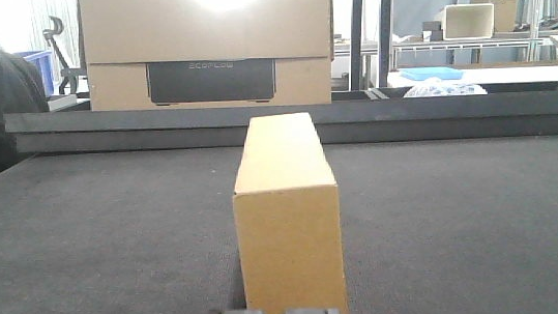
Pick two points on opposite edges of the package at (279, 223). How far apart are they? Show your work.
Physical size ≈ 5.5 cm
Endpoints: (236, 229), (340, 216)
Size in the image = √((340 − 236)² + (229 − 216)²) = 105 px
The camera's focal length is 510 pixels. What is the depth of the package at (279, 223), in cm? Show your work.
Distance = focal length × physical size ÷ size in the image = 510 × 5.5 ÷ 105 = 26.7 cm
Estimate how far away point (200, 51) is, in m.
0.970
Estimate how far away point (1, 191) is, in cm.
80.9
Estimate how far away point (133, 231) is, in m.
0.611
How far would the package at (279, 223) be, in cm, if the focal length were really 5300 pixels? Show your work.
Distance = focal length × physical size ÷ size in the image = 5300 × 5.5 ÷ 105 = 277.6 cm
